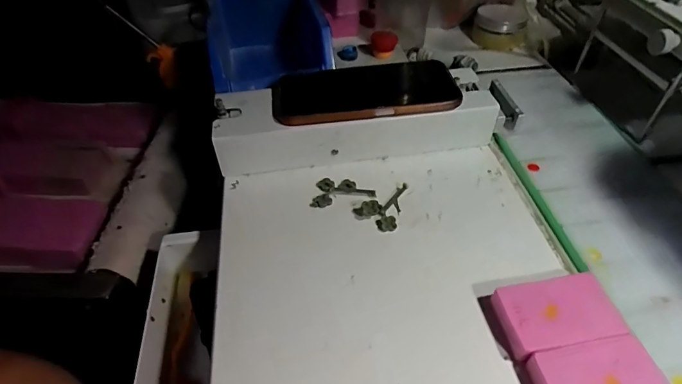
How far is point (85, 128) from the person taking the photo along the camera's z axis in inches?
24.04

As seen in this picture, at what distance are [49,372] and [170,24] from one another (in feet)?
2.369

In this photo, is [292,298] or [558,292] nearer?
[558,292]

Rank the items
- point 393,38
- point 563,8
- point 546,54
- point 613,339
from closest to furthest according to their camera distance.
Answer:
point 613,339 < point 393,38 < point 546,54 < point 563,8

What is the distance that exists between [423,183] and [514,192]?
7.7cm

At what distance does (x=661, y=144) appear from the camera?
40.0 centimetres

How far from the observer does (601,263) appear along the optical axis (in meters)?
0.307

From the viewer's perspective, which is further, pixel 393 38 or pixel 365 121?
pixel 393 38

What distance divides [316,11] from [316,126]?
0.199 metres

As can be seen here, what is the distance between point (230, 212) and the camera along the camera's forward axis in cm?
37.4

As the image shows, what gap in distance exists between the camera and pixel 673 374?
0.249 m

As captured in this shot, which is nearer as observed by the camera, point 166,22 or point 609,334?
point 609,334

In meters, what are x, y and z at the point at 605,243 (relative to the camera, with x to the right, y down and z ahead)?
(0.198, 0.038, 0.318)

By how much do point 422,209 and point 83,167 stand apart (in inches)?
18.00

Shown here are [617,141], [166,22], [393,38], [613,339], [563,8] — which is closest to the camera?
[613,339]

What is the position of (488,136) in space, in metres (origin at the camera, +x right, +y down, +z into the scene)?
(0.139, -0.052, 0.400)

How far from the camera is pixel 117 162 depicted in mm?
572

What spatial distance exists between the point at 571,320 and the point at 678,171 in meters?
0.228

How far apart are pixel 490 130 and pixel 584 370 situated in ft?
0.722

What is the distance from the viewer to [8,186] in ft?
1.713

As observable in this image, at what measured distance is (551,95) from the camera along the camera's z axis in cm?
44.9

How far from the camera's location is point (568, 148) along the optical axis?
0.395 meters

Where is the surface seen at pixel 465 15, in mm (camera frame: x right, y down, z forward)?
(172, -244, 586)
